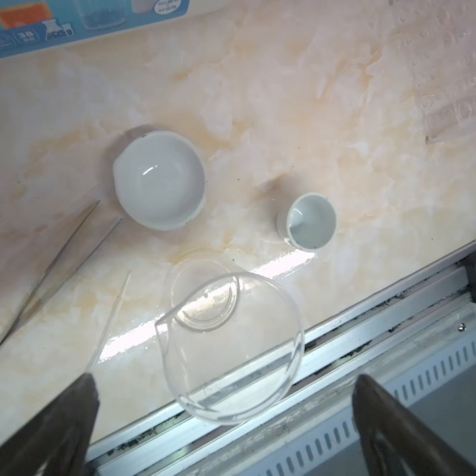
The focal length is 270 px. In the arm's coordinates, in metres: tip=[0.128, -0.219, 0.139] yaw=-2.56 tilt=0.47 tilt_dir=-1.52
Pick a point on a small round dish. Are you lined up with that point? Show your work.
Small round dish: pixel (158, 171)
Going straight down, the gripper lands at: (179, 291)
Error right in the picture ≈ -0.015 m
Error up in the picture ≈ 0.091 m
Picture right, in the arm's axes = (cos(yaw), sin(yaw)) = (cos(-2.56), sin(-2.56)) = (-0.836, -0.549)
Picture up, in the arm's axes = (-sin(yaw), cos(yaw)) = (0.549, -0.836)
Move = error right × picture right + error up × picture up = -0.015 × (-0.836, -0.549) + 0.091 × (0.549, -0.836) = (0.062, -0.068) m
Target = tip + move = (0.128, -0.219) + (0.062, -0.068) = (0.190, -0.287) m
Length of the move = √(0.062² + (-0.068)²) = 0.092 m
Lined up (within 0.02 m)? 0.092 ≥ 0.02, so no
